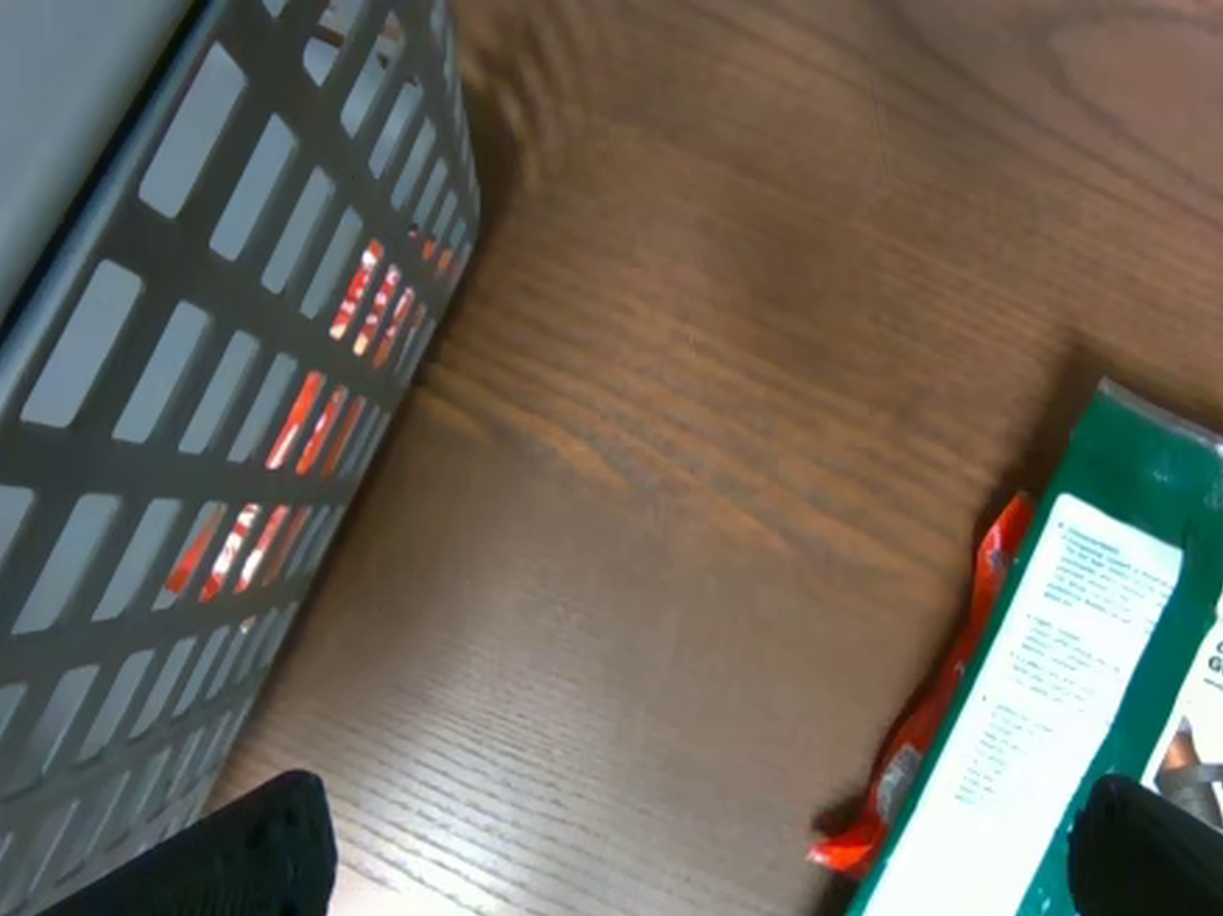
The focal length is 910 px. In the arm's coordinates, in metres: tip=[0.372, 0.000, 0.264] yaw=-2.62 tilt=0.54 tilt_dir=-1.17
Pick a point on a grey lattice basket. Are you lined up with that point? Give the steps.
Grey lattice basket: pixel (104, 381)
Where the gripper would land: (645, 642)
Gap right in the picture ≈ -0.090 m
Gap up in the picture ≈ 0.055 m
Picture right, in the arm's axes = (cos(yaw), sin(yaw)) = (cos(-2.62), sin(-2.62)) = (-0.867, -0.498)
Picture up, in the arm's axes = (-sin(yaw), cos(yaw)) = (0.498, -0.867)
Move = gap right × picture right + gap up × picture up = -0.090 × (-0.867, -0.498) + 0.055 × (0.498, -0.867) = (0.105, -0.003) m
Goal = tip + move = (0.372, 0.000) + (0.105, -0.003) = (0.477, -0.003) m
Distance to move = √(0.105² + (-0.003)²) = 0.105 m
Lined up (within 0.02 m)? 0.105 ≥ 0.02, so no
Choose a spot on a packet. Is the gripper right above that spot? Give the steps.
Packet: pixel (1207, 585)
Where the gripper would land: (645, 642)
Gap right in the picture ≈ 0.204 m
Gap up in the picture ≈ 0.024 m
Picture right, in the arm's axes = (cos(yaw), sin(yaw)) = (cos(-2.62), sin(-2.62)) = (-0.867, -0.498)
Picture up, in the arm's axes = (-sin(yaw), cos(yaw)) = (0.498, -0.867)
Move = gap right × picture right + gap up × picture up = 0.204 × (-0.867, -0.498) + 0.024 × (0.498, -0.867) = (-0.165, -0.122) m
Goal = tip + move = (0.372, 0.000) + (-0.165, -0.122) = (0.207, -0.122) m
Distance to move = √((-0.165)² + (-0.122)²) = 0.205 m
Lined up (within 0.02 m)? 0.205 ≥ 0.02, so no
